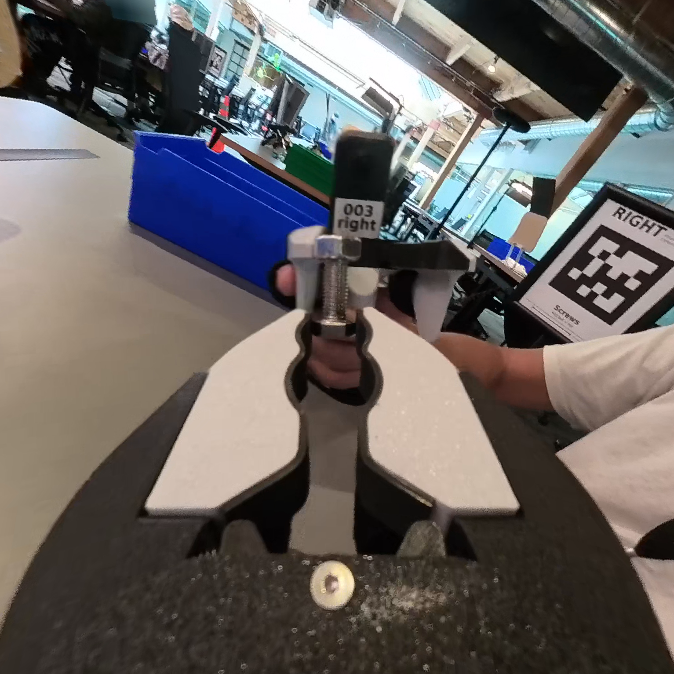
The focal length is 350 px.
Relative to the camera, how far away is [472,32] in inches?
135.35

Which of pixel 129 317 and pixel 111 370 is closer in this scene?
pixel 111 370

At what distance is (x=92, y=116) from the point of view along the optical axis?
10.816 feet

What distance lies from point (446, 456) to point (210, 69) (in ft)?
17.124

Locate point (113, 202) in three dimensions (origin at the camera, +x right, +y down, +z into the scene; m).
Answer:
(-0.292, -0.174, 0.464)

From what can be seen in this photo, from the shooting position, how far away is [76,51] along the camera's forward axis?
108.56 inches

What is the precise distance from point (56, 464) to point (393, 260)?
0.219 meters

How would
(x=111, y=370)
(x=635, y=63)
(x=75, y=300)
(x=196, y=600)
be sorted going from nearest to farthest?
(x=196, y=600)
(x=111, y=370)
(x=75, y=300)
(x=635, y=63)

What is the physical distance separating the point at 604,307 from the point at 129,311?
84.0 centimetres

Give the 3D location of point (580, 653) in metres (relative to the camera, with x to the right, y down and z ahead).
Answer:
(0.030, 0.038, 0.043)

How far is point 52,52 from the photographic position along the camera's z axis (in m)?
2.776

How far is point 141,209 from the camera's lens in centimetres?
43.2

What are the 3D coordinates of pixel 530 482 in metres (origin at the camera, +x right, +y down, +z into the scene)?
(0.036, 0.028, 0.066)

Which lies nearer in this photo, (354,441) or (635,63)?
(354,441)

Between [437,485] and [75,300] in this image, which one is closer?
[437,485]

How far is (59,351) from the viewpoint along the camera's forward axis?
0.783ft

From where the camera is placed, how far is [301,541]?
214 millimetres

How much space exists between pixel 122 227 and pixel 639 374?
619mm

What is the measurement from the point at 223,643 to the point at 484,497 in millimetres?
46

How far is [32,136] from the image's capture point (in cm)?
50.7

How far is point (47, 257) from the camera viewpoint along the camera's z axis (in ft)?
1.021

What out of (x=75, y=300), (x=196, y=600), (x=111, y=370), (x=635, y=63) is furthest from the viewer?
(x=635, y=63)

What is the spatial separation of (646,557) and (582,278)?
58.9 cm
